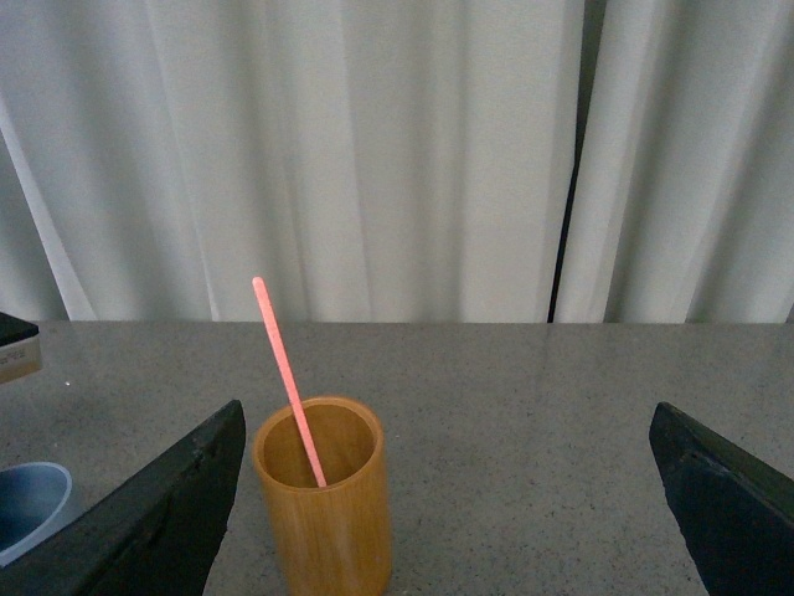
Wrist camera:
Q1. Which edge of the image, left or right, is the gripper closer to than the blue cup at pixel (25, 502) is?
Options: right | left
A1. right

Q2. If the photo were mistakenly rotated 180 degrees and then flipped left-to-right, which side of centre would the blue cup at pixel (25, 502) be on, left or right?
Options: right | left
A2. left

